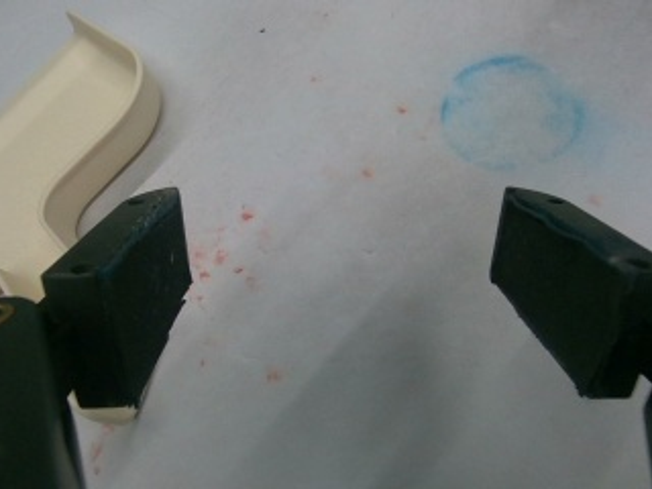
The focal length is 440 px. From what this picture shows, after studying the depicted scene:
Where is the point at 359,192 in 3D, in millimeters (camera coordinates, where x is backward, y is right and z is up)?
(-153, 12, 18)

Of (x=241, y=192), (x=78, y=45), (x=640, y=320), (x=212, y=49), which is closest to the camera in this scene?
(x=640, y=320)

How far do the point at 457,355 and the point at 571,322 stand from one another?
0.045 meters

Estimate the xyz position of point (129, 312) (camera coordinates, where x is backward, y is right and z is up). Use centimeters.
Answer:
(-7.8, -3.5, -1.2)

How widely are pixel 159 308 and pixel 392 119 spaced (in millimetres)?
111

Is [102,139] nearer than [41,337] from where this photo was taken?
No

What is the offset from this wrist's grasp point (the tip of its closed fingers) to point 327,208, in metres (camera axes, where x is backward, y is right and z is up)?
(-0.046, -0.002, 0.008)

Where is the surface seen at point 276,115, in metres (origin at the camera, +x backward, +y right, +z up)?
(-0.178, -0.020, 0.052)

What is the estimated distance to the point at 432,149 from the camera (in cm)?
15.4

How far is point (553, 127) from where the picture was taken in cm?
14.6

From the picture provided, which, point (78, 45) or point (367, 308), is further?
point (78, 45)

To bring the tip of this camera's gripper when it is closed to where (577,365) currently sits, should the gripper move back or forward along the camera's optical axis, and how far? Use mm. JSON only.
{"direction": "back", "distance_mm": 25}

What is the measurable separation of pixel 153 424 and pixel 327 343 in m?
0.060

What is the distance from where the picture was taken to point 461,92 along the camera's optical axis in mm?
161

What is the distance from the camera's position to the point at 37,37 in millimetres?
250

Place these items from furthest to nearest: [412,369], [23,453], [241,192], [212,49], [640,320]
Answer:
1. [212,49]
2. [241,192]
3. [412,369]
4. [640,320]
5. [23,453]

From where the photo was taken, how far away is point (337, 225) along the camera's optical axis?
0.150 meters

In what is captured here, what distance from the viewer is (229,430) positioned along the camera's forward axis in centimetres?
13.0

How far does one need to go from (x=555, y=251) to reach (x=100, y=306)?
0.083m

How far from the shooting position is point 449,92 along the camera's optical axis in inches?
6.38

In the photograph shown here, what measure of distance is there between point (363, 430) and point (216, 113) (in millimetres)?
138

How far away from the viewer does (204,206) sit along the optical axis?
0.167 meters

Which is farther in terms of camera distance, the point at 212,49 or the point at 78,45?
the point at 78,45

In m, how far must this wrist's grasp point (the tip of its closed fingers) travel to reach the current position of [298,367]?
0.050

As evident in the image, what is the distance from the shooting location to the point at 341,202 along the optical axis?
0.504 ft

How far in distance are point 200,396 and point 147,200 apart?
6.8 cm

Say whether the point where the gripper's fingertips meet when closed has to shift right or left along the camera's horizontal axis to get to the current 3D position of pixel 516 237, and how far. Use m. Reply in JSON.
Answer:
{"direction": "right", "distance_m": 0.039}
